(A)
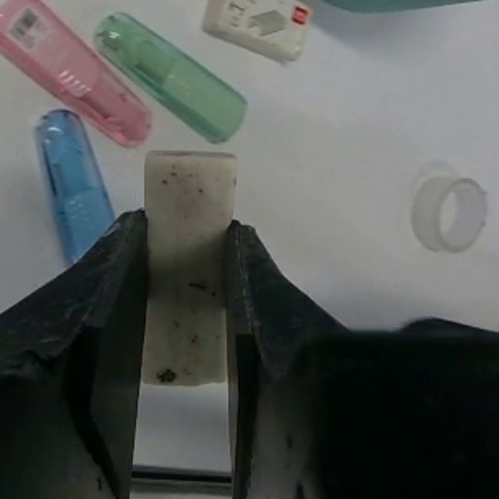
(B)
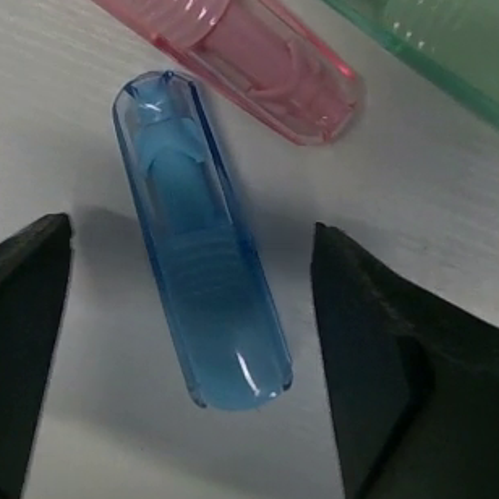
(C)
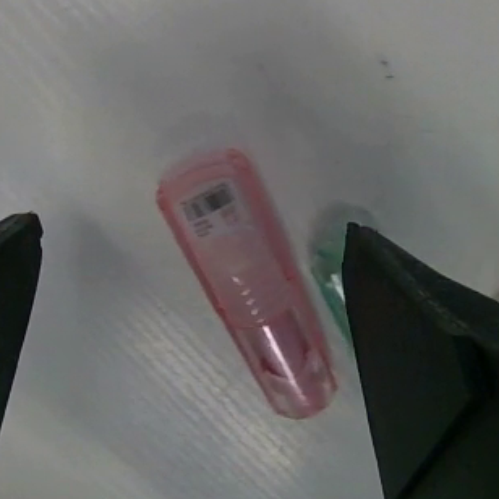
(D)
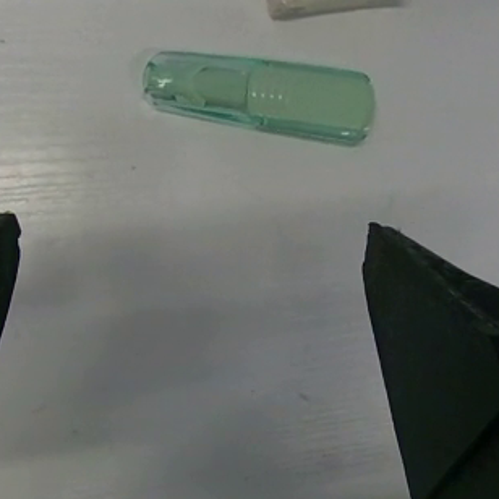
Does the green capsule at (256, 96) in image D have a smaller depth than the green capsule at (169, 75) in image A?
yes
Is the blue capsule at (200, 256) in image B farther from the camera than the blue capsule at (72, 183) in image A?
no
